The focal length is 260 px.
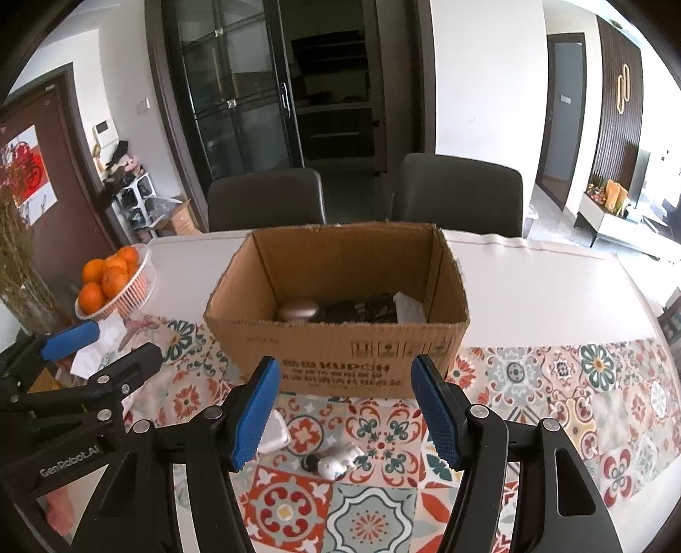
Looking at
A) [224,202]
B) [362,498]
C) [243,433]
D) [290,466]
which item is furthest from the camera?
[224,202]

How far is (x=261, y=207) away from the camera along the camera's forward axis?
2.096ft

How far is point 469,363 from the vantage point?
1.051ft

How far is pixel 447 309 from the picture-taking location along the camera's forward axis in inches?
9.93

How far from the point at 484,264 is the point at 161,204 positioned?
186.8cm

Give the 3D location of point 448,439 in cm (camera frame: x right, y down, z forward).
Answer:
(3.3, 4.6, 6.9)

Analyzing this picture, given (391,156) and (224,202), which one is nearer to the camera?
(224,202)

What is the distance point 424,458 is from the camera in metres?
0.243

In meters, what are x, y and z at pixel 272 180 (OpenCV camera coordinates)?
(-0.185, -0.287, 0.609)

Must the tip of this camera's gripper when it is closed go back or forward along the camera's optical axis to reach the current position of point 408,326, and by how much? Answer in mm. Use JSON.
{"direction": "forward", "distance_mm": 60}

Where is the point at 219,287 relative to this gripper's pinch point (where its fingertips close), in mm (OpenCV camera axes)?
(-128, -42, 115)

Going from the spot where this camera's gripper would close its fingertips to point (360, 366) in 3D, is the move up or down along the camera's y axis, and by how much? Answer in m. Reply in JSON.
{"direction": "down", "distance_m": 0.032}

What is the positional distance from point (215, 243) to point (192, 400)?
0.424 meters

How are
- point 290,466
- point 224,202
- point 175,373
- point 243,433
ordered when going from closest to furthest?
point 243,433 < point 290,466 < point 175,373 < point 224,202

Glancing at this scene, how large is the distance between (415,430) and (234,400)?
0.830ft

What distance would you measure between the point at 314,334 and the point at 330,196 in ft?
7.501

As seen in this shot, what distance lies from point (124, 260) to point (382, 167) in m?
1.427

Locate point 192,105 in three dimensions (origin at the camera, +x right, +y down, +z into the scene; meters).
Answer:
(-0.949, -1.169, 1.115)

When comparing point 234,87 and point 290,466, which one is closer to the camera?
point 290,466

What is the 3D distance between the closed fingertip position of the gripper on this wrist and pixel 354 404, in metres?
0.200

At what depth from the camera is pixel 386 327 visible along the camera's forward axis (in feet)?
0.631

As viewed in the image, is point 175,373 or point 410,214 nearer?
point 175,373

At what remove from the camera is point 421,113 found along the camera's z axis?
1105mm

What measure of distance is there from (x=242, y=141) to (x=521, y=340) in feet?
5.449

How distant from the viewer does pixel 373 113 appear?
48.51 inches

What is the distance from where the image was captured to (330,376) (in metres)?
0.261

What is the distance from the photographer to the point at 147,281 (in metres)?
0.477
